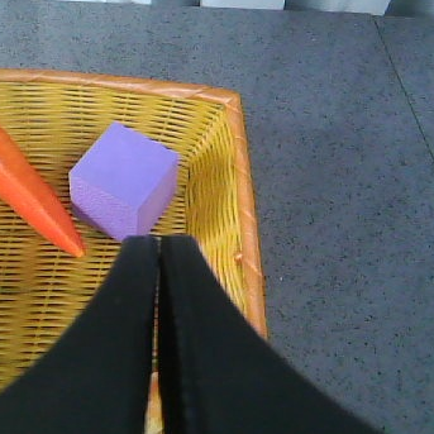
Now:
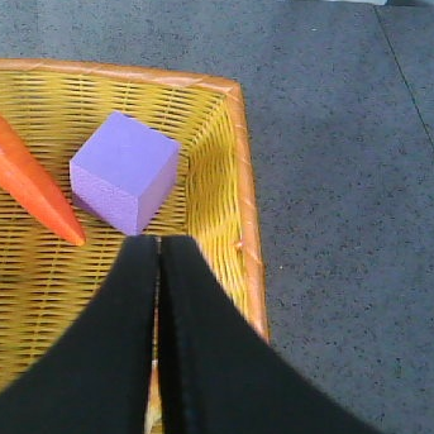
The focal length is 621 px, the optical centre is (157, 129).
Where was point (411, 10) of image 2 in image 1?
[411, 21]
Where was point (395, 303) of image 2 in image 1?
[396, 314]
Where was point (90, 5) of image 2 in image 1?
[90, 16]
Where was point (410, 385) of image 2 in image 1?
[411, 397]
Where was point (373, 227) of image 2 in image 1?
[374, 237]
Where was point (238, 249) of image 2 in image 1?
[238, 261]
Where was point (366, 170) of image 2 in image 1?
[366, 180]
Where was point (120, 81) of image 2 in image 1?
[120, 92]
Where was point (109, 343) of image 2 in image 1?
on the gripper
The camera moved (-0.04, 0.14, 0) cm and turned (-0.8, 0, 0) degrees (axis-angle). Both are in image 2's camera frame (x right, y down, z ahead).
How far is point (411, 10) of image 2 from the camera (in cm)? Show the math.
Same point in image 1: (411, 21)
Lens distortion: small
Without the rotation = (411, 21) rotated by (0.8, 0, 0) degrees = (412, 12)
Disparity in y = 12 - 10 = 2 px, too small to triangulate
Depth by eye ~ 71.6 cm
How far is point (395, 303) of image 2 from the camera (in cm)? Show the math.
Same point in image 1: (396, 314)
Lens distortion: small
Without the rotation = (396, 314) rotated by (0.8, 0, 0) degrees = (395, 305)
Disparity in y = 305 - 303 = 2 px, too small to triangulate
Depth by eye ~ 48.2 cm
